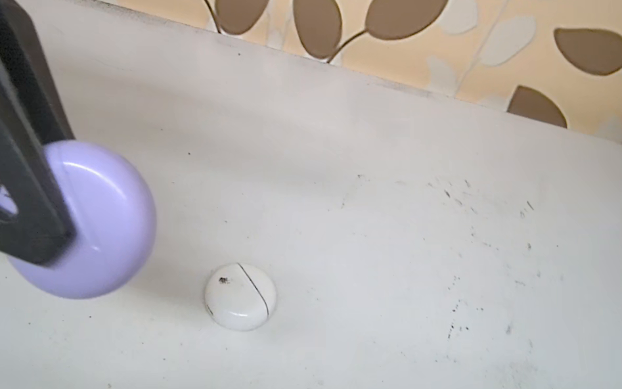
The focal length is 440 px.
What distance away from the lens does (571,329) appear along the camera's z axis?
375mm

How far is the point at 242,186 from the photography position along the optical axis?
0.411 metres

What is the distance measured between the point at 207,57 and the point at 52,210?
0.477m

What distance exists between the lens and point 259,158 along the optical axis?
0.448 m

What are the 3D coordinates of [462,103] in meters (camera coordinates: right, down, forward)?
(0.212, -0.117, 0.638)

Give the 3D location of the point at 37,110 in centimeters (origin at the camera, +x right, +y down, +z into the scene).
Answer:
(-9.4, -2.7, 15.2)

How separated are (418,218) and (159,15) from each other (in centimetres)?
47.4

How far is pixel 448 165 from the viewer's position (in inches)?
20.40

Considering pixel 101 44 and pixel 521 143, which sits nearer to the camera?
pixel 101 44

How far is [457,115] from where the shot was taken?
1.996 feet

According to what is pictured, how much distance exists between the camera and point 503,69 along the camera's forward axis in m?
0.649

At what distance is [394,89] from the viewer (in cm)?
62.3

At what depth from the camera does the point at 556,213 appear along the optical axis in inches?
19.40

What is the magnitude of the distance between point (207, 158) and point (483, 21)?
420mm

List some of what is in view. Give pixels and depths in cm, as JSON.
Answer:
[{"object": "white case", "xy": [241, 296], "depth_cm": 29.8}, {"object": "lavender case", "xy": [103, 227], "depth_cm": 13.8}]

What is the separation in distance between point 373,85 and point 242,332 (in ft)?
1.350

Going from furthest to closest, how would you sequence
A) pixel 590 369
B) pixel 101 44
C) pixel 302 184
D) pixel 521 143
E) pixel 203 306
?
pixel 521 143, pixel 101 44, pixel 302 184, pixel 590 369, pixel 203 306

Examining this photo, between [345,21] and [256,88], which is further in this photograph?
[345,21]
